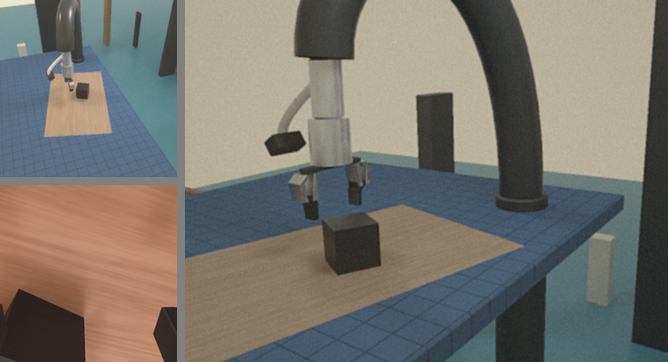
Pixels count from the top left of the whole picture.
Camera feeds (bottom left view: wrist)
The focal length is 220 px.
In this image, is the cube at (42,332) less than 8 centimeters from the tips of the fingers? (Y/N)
Y
